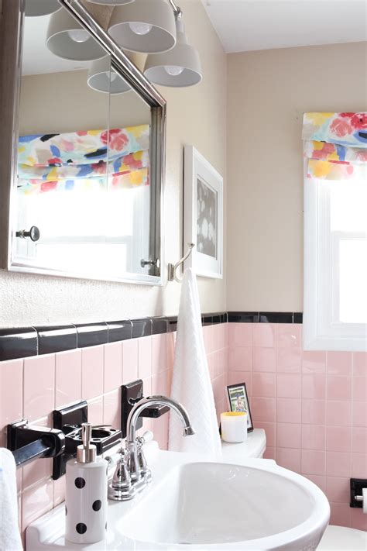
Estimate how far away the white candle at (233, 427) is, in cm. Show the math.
Edges: (233, 411), (233, 443)
Actual size ≈ 13.0 cm
Size in pixels = 443 − 411 = 32 px
Focal length ≈ 580 px
Distance from the camera = focal length × actual size / size in pixels = 580 × 13.0 / 32 = 235.6 cm
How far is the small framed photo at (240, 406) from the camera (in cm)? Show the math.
Edges: (239, 383), (248, 432)
Actual size ≈ 22.2 cm
Size in pixels = √((248 − 239)² + (432 − 383)²) = 50 px
Distance from the camera = focal length × actual size / size in pixels = 580 × 22.2 / 50 = 257.5 cm
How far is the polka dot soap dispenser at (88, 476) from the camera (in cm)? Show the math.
Edges: (86, 422), (86, 544)
Actual size ≈ 20.0 cm
Size in pixels = 544 − 422 = 122 px
Distance from the camera = focal length × actual size / size in pixels = 580 × 20.0 / 122 = 95.1 cm
